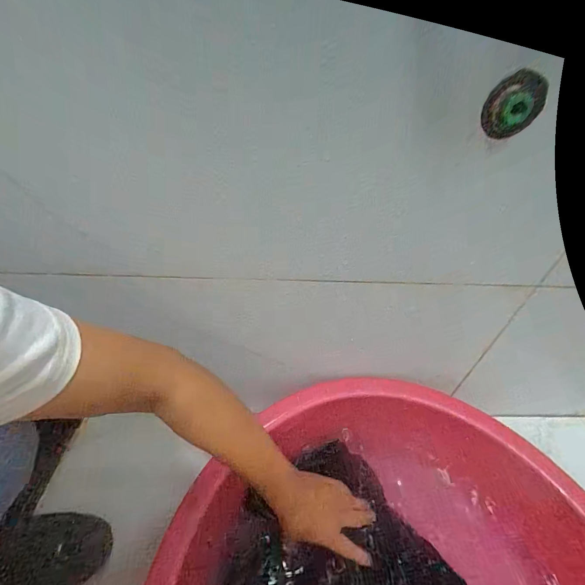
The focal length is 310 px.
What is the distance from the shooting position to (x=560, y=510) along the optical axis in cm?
38.3

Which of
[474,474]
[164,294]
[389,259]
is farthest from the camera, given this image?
[474,474]

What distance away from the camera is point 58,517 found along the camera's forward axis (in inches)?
17.20

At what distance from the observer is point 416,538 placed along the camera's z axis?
0.421m

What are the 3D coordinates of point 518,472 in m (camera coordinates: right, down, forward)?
(0.302, 0.241, 0.413)

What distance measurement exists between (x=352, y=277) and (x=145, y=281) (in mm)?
240

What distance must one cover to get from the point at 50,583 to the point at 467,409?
60.5cm

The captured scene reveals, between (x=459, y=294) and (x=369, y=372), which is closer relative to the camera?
(x=459, y=294)

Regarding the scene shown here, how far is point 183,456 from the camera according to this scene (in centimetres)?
50.4

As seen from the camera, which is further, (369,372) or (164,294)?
(369,372)

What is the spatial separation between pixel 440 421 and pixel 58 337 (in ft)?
1.566

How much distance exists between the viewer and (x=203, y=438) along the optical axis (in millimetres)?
310

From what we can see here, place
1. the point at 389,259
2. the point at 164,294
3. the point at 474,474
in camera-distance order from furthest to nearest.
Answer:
the point at 474,474 → the point at 164,294 → the point at 389,259

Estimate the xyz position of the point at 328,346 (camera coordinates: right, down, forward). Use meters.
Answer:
(0.050, 0.076, 0.436)

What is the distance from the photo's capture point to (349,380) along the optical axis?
0.474 meters

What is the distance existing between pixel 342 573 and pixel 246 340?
0.315 meters

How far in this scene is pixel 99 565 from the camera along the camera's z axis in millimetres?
423

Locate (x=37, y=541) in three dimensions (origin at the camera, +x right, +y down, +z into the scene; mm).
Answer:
(-345, 337, 417)

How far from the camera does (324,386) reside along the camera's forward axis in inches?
18.19

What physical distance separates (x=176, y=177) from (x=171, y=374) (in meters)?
0.174

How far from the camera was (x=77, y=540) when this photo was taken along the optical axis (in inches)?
16.99

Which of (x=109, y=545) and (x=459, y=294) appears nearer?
(x=459, y=294)

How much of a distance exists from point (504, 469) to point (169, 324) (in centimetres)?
49.6
